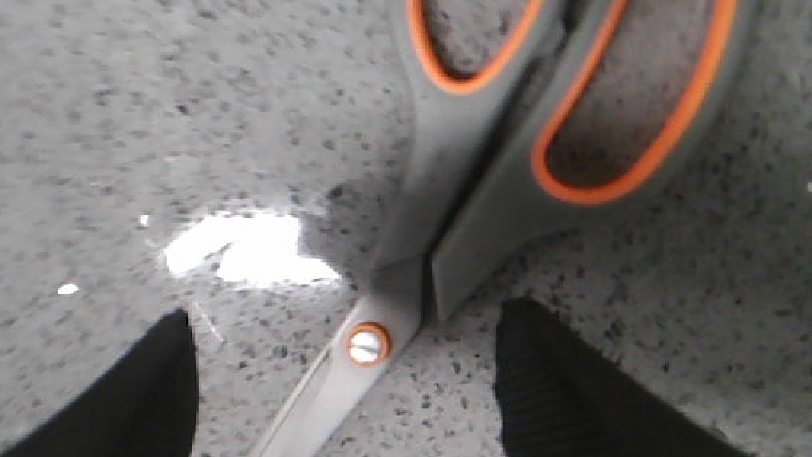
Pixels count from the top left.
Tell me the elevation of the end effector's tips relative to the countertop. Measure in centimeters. To bring its tips level with the countertop, the hand must descend 6 cm.
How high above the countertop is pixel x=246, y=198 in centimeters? Measured up from the countertop, pixel x=246, y=198 is at 0 cm.
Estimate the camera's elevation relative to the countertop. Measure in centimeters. The lens's height over the countertop is 17 cm.
